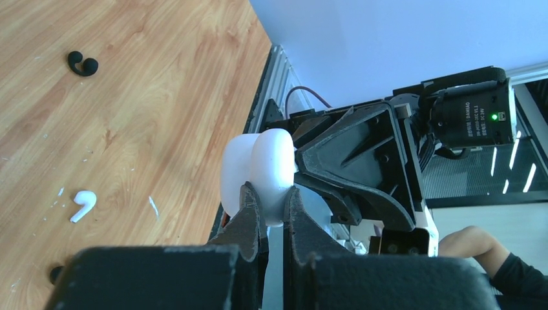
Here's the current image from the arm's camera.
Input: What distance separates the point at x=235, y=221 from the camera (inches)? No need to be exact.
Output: I'd estimate 4 in.
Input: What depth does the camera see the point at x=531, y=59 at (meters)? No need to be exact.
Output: Depth: 0.72 m.
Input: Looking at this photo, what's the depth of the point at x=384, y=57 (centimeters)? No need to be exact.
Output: Approximately 78 cm.
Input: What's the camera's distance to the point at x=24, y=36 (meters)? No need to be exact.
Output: The point at x=24, y=36 sits about 0.26 m away.
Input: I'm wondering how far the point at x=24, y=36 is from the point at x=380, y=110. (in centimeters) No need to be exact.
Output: ~32 cm
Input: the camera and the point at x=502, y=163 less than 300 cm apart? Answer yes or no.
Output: no
